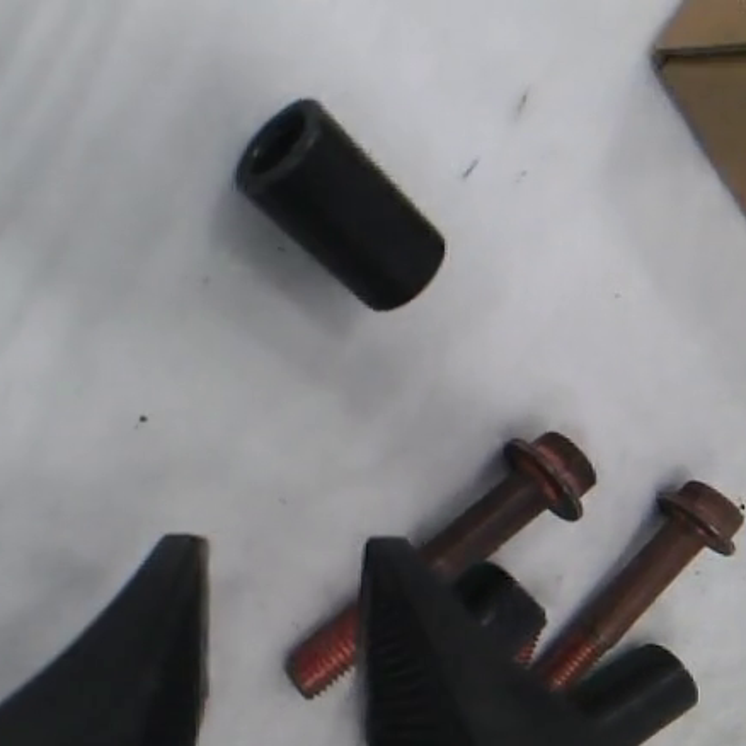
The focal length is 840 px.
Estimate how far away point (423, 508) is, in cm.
17.6
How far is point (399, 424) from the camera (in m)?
0.17
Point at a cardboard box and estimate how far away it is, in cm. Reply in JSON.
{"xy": [738, 60], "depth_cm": 15.5}
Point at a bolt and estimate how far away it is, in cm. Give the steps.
Pixel: (704, 518)
Edge pixels: (551, 644), (728, 499)
Apparent size = √((728 - 551)² + (644 - 499)²) = 229 px
Real size ≈ 5.4 cm
Depth = focal length × real size / apparent size = 840 × 5.4 / 229 = 19.8 cm
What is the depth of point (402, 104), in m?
0.15
